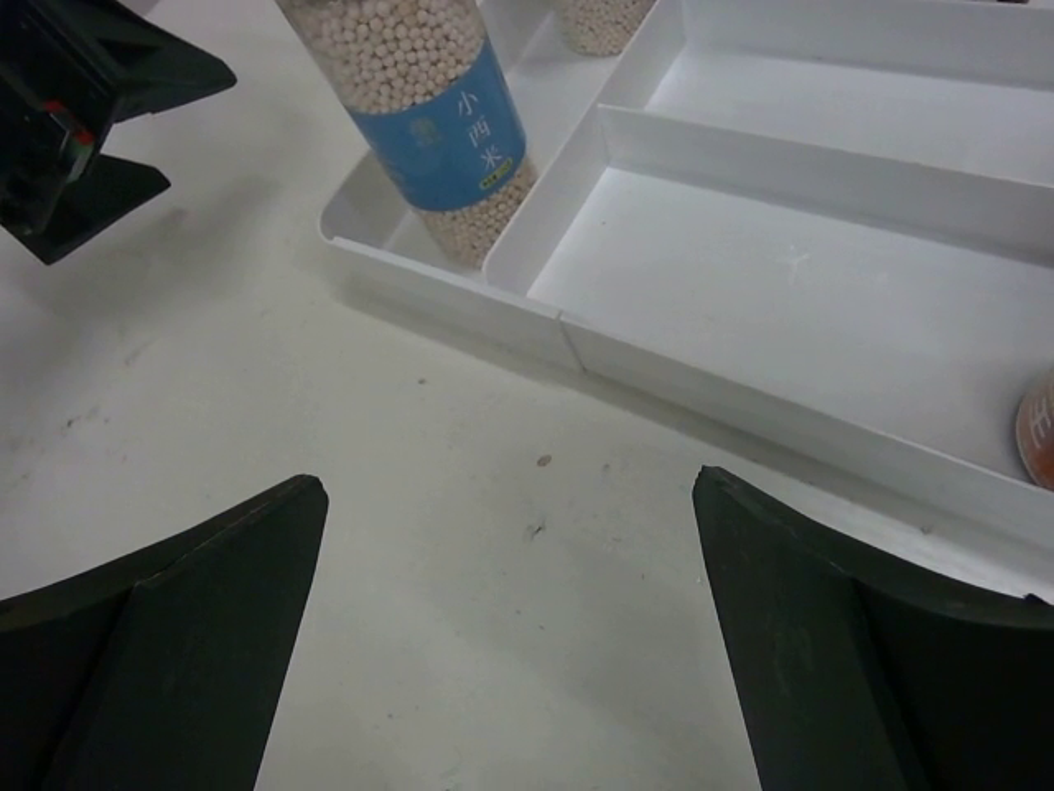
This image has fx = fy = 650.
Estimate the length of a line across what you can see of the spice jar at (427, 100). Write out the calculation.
True size ~ 5.6 cm
Edges: (367, 139), (495, 57)
Size in the image = sqrt((495 - 367)**2 + (139 - 57)**2) = 152 px
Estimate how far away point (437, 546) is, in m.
0.248
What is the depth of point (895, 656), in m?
0.068
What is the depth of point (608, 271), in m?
0.277
